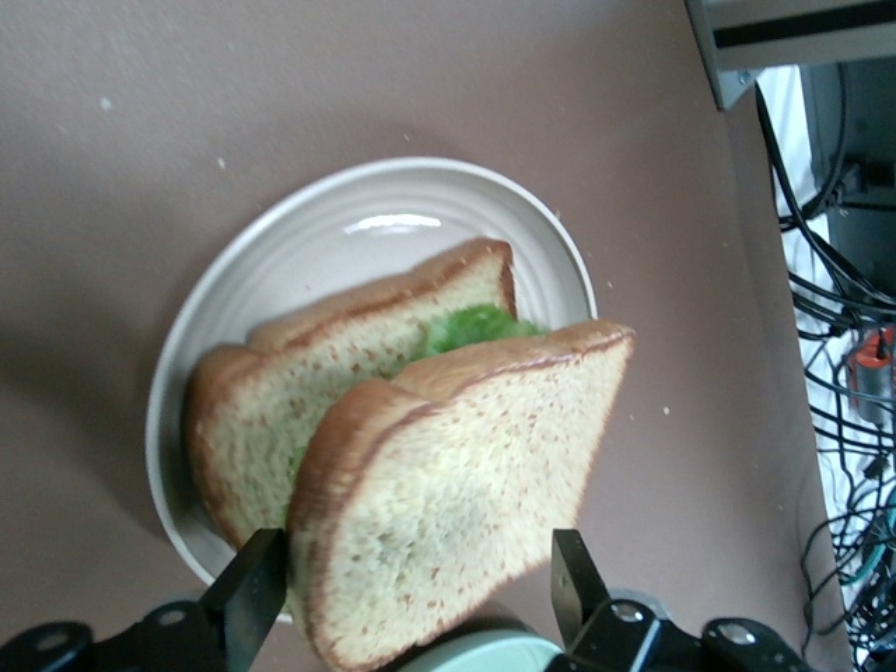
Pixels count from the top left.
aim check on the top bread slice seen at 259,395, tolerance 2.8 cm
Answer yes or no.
No.
